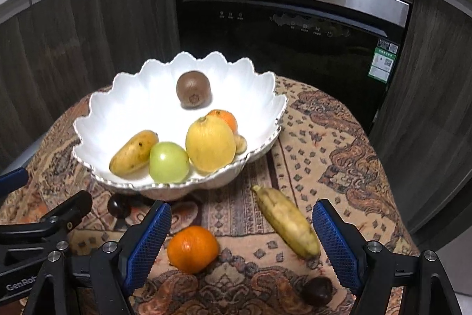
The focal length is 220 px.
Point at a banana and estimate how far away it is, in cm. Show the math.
Location: (278, 209)
Edges: (274, 229), (299, 210)
Size in the image = √((299 − 274)² + (229 − 210)²) = 31 px
Physical size ≈ 3.0 cm
Distance from the camera = focal length × physical size / size in the image = 220 × 3.0 / 31 = 21.3 cm
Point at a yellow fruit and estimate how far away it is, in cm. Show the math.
Location: (209, 139)
Edges: (187, 154), (232, 132)
Size in the image = √((232 − 187)² + (154 − 132)²) = 50 px
Physical size ≈ 5.3 cm
Distance from the camera = focal length × physical size / size in the image = 220 × 5.3 / 50 = 23.3 cm
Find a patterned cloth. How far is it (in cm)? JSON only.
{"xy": [243, 306], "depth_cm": 15.0}
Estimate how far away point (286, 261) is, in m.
0.182
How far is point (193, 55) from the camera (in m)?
0.621
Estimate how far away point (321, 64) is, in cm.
42.9
